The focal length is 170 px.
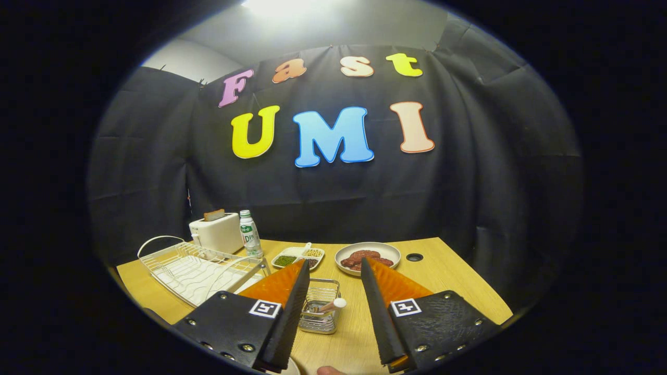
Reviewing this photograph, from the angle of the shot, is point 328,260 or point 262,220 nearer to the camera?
point 328,260

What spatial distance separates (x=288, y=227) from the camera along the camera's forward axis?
0.764m

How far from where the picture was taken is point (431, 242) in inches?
22.12

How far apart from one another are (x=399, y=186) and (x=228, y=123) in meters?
0.993

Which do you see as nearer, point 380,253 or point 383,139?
point 380,253

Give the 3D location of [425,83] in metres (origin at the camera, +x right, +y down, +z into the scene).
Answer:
(0.474, -0.686, 0.637)

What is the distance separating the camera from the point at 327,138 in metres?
0.717

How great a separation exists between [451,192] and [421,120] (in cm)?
41.0

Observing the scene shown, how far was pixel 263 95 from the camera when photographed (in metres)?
0.732

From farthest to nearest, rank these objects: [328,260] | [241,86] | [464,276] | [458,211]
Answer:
[241,86] > [458,211] > [328,260] > [464,276]

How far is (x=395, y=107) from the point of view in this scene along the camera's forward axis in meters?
0.674

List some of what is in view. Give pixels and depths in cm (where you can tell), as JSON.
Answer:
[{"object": "white wire dish rack", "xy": [190, 268]}, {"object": "white toaster", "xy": [216, 233], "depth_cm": 46.3}, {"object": "small wire basket", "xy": [319, 318]}, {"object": "wooden table", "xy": [448, 282], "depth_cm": 30.2}, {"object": "plastic bottle", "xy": [250, 234], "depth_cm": 50.8}]

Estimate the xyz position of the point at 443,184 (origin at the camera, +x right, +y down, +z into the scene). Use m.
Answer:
(0.474, -0.050, 0.669)

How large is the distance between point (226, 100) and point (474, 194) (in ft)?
4.962

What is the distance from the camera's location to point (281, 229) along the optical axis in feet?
2.520

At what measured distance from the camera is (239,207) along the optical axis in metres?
0.782

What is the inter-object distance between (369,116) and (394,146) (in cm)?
19.6

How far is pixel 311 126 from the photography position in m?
0.719
